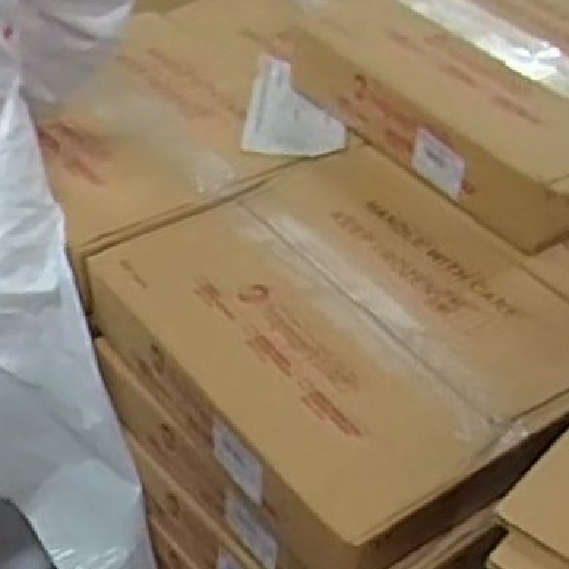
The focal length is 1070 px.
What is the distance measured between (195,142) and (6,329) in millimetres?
312

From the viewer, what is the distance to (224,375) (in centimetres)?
90.4

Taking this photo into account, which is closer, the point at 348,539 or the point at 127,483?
the point at 348,539

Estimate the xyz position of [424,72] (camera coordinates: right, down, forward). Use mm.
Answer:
(152, -229, 1158)

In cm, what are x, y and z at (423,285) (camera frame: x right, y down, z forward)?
(13.1, 0.1, 100.1)

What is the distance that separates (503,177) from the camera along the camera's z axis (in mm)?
1040

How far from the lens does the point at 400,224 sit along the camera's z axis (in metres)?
1.096

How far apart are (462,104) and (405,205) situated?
131mm

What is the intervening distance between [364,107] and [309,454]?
478 millimetres

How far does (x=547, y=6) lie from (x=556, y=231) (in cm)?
45.0

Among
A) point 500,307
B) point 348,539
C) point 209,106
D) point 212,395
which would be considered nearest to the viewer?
point 348,539

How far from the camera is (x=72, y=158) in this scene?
1.163 m

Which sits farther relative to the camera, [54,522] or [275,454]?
[54,522]

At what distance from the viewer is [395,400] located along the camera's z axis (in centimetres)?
88.1

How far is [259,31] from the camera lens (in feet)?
4.513

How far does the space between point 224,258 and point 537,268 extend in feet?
0.994

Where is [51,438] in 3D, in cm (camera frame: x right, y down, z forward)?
(-22.7, 15.0, 104.9)

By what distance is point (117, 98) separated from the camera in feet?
4.068

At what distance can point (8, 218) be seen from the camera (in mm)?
952

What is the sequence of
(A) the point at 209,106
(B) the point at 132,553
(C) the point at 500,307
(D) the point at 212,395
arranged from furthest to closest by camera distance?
1. (A) the point at 209,106
2. (B) the point at 132,553
3. (C) the point at 500,307
4. (D) the point at 212,395

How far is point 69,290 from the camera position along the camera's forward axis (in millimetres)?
1031

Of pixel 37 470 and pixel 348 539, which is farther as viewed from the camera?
pixel 37 470

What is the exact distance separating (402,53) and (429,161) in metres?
0.147
